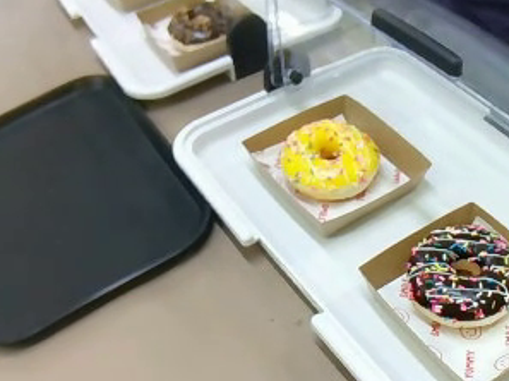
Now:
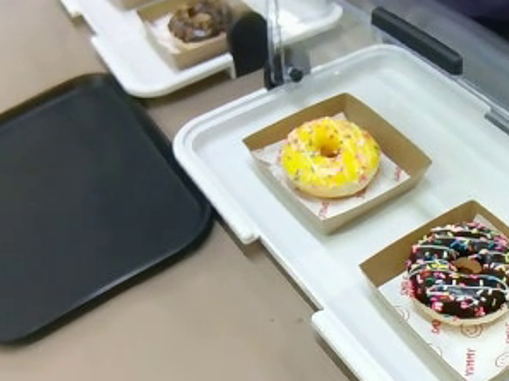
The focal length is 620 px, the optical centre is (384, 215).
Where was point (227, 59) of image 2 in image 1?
[226, 61]
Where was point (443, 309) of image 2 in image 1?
[442, 312]
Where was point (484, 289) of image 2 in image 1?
[483, 291]
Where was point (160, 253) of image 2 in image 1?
[160, 255]
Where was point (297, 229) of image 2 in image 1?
[297, 231]
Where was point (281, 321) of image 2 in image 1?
[281, 323]
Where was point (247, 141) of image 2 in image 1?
[247, 143]
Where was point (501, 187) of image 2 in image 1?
[500, 190]
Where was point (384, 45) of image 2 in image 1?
[384, 47]
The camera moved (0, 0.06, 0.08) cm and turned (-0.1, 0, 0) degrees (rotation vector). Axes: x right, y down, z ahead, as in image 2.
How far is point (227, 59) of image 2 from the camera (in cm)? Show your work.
In image 1: (226, 61)
Lens distortion: too large to triangulate
Estimated depth ≈ 71.3 cm
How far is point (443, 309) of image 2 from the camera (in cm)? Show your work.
In image 1: (442, 312)
Lens distortion: small
With the camera's turn undone = (442, 312) rotated by (0.1, 0, 0) degrees = (442, 311)
Disparity in y = 311 - 309 = 2 px, too small to triangulate
Estimated depth ≈ 47.5 cm
